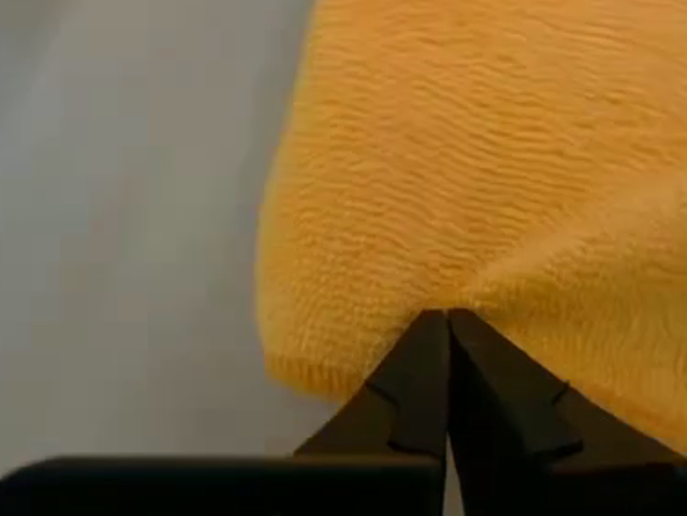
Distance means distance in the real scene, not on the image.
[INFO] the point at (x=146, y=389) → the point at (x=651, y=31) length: 11.7 centimetres
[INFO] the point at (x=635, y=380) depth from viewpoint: 9.7 centimetres
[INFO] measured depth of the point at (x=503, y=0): 11.3 centimetres
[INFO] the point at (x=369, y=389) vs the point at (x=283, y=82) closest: The point at (x=369, y=389)
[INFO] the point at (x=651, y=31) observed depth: 10.5 centimetres
